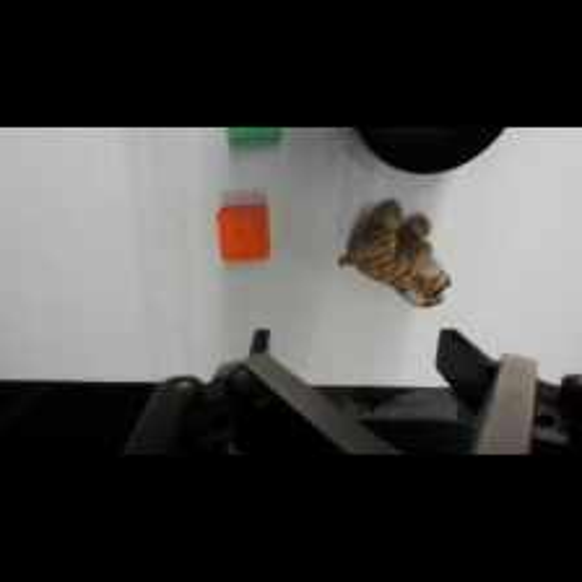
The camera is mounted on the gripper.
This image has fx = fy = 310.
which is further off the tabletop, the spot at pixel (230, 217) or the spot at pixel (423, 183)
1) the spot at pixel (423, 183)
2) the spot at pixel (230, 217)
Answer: 2)
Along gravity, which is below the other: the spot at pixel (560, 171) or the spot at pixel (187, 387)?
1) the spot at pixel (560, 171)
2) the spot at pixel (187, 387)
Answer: 1)
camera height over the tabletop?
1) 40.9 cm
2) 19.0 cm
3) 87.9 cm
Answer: 1)
